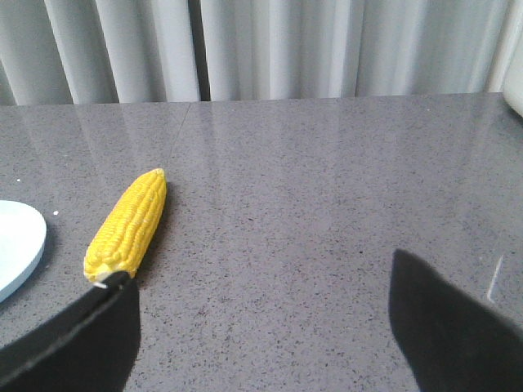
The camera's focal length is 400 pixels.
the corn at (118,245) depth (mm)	360
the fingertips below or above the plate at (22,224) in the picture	below
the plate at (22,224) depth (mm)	447
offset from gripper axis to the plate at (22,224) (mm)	left 266, down 126
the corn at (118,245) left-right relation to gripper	left
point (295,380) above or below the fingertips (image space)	below
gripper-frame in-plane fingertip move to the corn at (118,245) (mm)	left 129, down 104
